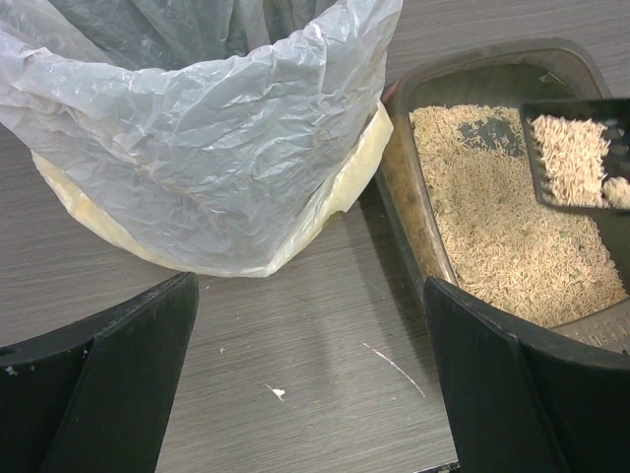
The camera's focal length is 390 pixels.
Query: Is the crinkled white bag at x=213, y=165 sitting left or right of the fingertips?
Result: Left.
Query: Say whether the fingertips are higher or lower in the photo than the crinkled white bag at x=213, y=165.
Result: Lower.
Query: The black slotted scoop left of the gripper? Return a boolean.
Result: False
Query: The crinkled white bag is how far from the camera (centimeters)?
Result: 17.7 cm.
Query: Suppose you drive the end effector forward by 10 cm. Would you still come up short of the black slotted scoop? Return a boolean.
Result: True
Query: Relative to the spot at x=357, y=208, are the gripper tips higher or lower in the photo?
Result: Lower.
